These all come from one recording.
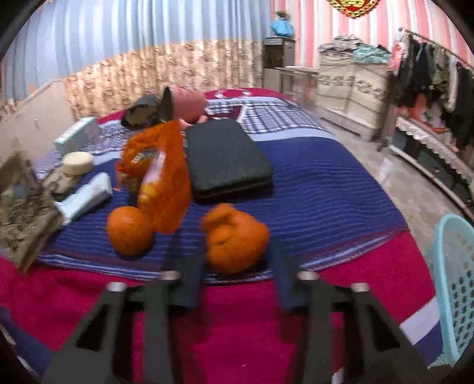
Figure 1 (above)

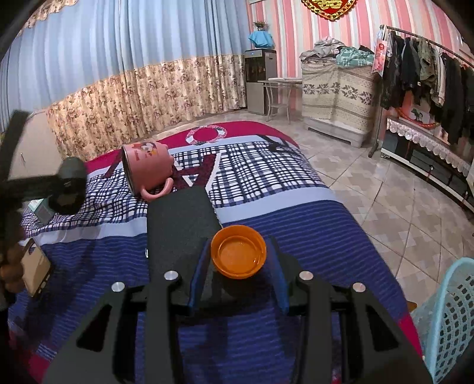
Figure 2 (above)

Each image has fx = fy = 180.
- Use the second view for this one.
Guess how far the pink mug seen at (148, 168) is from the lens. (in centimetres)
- 22.1cm.
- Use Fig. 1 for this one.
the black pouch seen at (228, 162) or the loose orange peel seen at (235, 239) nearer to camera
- The loose orange peel.
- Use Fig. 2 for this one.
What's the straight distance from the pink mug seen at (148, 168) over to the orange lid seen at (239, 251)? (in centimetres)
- 17.1cm.
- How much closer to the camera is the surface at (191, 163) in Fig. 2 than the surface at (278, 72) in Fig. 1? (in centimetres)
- 181.4cm.
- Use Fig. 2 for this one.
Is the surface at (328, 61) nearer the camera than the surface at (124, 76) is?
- Yes.
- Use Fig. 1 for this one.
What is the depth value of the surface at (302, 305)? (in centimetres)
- 6.0cm.
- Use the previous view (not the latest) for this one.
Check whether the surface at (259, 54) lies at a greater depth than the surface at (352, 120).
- Yes.
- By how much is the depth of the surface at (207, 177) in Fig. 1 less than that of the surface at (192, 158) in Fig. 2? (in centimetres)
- 14.1cm.
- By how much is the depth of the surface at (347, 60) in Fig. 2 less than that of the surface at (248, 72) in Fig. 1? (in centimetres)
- 127.5cm.
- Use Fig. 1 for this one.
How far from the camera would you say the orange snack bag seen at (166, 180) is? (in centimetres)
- 10.5cm.
